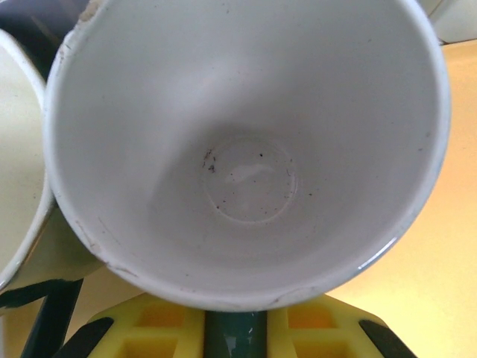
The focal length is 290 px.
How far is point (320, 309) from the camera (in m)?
0.070
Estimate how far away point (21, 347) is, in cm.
15.4
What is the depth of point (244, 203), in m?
0.140
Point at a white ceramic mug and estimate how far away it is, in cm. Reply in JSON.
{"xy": [246, 149], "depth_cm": 14.3}
